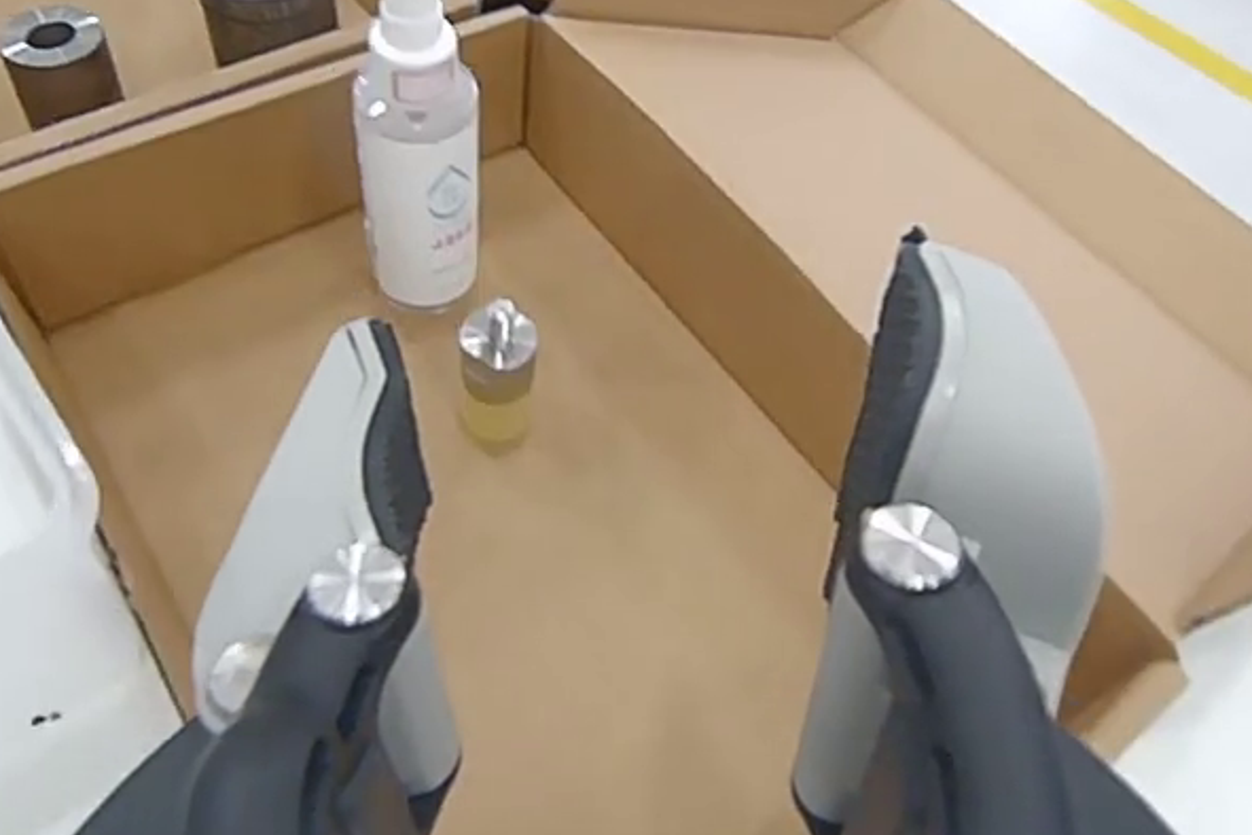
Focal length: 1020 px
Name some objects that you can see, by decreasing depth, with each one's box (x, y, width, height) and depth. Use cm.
1. metal cylinder: [0, 4, 123, 123]; 37.8 cm
2. small glass jar: [458, 297, 82, 157]; 33.1 cm

